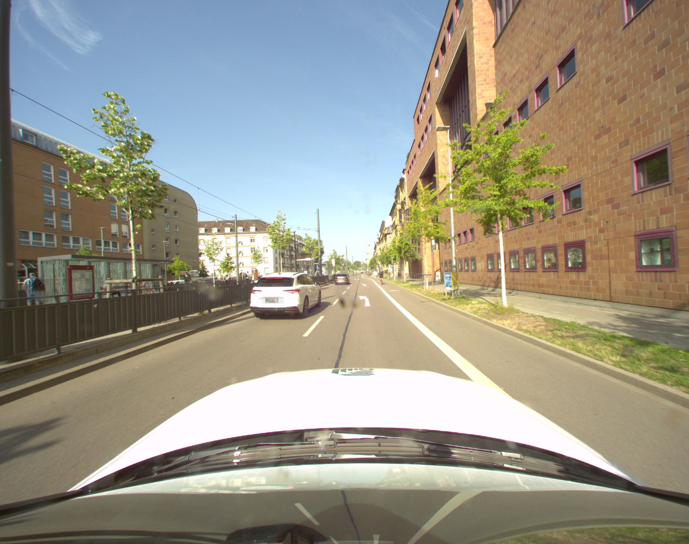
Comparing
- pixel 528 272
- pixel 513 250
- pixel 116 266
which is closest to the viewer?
pixel 528 272

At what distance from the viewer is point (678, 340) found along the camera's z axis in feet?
14.6

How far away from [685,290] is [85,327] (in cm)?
1245

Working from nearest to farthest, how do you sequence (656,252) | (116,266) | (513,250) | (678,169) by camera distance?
1. (678,169)
2. (656,252)
3. (513,250)
4. (116,266)

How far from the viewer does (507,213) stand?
27.9ft

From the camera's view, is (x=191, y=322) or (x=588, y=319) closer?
(x=588, y=319)

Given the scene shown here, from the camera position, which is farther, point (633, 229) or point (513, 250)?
point (513, 250)

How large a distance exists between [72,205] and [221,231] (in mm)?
46115

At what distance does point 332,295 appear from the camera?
1742 centimetres

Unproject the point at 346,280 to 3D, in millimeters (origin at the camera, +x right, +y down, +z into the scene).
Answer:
(-307, 1182, 30668)

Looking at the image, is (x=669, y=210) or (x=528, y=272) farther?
(x=528, y=272)

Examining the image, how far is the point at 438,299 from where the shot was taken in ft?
41.2

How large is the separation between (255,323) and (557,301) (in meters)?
10.7

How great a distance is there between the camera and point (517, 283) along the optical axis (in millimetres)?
12264

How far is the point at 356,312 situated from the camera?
994 cm

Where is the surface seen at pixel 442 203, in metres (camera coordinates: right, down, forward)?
(2.85, -2.05, 7.93)

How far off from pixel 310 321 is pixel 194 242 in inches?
2266

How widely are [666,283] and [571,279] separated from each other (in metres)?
2.86

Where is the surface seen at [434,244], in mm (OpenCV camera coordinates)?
(10384, -3150, 31370)

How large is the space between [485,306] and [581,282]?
3.03 metres

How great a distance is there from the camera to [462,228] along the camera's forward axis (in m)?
18.9

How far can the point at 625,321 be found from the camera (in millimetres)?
5951

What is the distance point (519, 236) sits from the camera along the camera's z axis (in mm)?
11989
